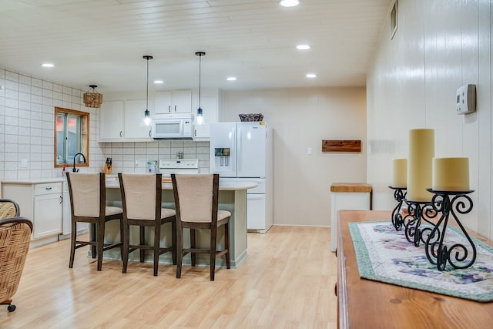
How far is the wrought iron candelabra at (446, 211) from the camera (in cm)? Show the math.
Endpoints: (444, 191), (444, 270)
True span ≈ 20.7 cm
Span in pixels = 270 − 191 = 79 px
Focal length ≈ 370 px
Distance from the camera = focal length × true span ÷ span in pixels = 370 × 20.7 ÷ 79 = 96.9 cm
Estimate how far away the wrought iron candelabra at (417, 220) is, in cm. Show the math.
Endpoints: (418, 202), (418, 246)
True span ≈ 14.8 cm
Span in pixels = 246 − 202 = 44 px
Distance from the camera = focal length × true span ÷ span in pixels = 370 × 14.8 ÷ 44 = 124.5 cm
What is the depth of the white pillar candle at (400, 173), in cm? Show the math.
Endpoints: (399, 158), (399, 188)
True span ≈ 12.6 cm
Span in pixels = 188 − 158 = 30 px
Distance from the camera = focal length × true span ÷ span in pixels = 370 × 12.6 ÷ 30 = 155.4 cm
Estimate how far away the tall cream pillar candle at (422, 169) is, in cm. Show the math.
Endpoints: (422, 128), (418, 202)
True span ≈ 24.8 cm
Span in pixels = √((422 − 418)² + (202 − 128)²) = 74 px
Distance from the camera = focal length × true span ÷ span in pixels = 370 × 24.8 ÷ 74 = 124.0 cm
